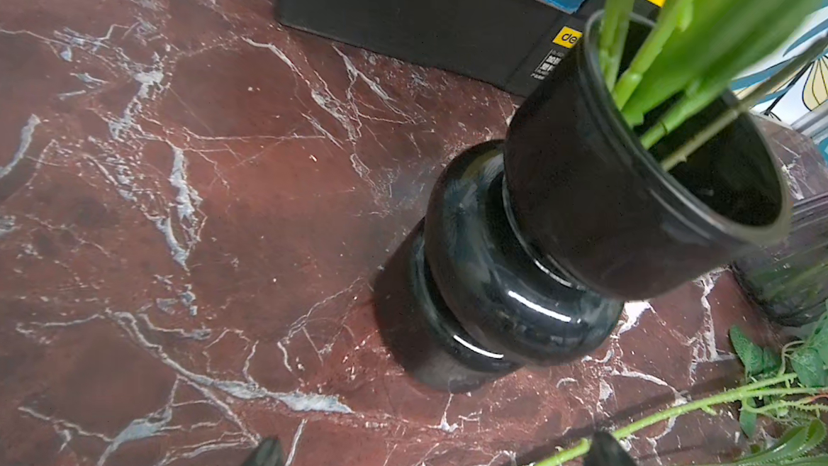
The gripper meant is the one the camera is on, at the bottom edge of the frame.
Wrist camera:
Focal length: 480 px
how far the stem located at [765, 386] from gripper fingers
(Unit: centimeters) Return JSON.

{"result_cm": 40.3}

